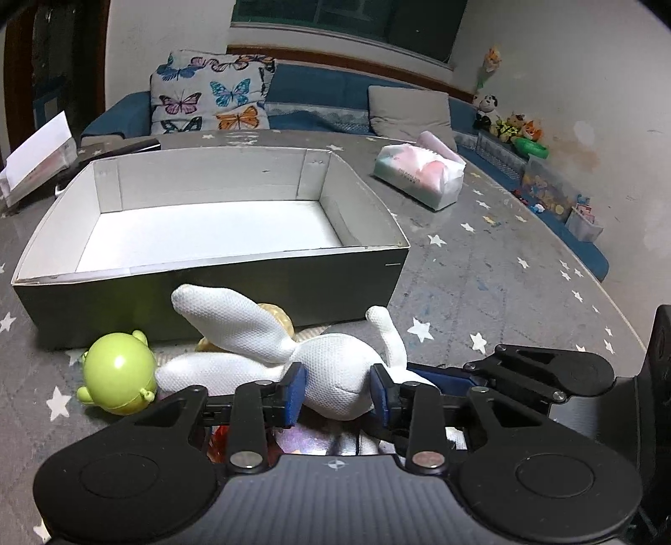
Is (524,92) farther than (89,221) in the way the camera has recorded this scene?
Yes

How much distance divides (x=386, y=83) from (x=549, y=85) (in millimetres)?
1229

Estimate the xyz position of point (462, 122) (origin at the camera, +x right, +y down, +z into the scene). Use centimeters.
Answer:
(96.6, -134.5, 200.8)

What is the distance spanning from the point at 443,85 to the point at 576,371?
2.873 meters

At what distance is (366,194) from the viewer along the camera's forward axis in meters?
0.270

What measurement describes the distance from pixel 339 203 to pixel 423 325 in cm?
15.6

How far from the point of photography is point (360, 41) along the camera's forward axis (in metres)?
1.892

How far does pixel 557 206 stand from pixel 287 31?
2.229 metres

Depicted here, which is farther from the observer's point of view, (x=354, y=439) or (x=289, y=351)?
(x=354, y=439)

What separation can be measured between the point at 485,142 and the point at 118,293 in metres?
2.477

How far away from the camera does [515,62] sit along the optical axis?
164.1 cm

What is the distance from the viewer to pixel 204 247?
27.2cm

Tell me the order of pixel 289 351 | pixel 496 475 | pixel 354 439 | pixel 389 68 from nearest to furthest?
pixel 496 475, pixel 289 351, pixel 354 439, pixel 389 68

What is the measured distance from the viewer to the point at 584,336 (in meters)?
0.308

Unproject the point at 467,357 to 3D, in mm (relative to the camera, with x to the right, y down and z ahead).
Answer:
(113, 54, 250)

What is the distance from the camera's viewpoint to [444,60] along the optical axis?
2.287 meters

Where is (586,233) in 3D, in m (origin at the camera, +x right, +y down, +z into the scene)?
(1.461, -0.366, 1.374)

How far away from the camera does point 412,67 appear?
2.145m

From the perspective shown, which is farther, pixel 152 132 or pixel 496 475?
pixel 152 132

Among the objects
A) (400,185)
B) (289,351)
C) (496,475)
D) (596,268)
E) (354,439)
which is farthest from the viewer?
(596,268)

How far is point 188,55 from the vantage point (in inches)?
45.50

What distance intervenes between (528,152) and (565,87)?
630mm

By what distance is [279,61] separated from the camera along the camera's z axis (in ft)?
5.055
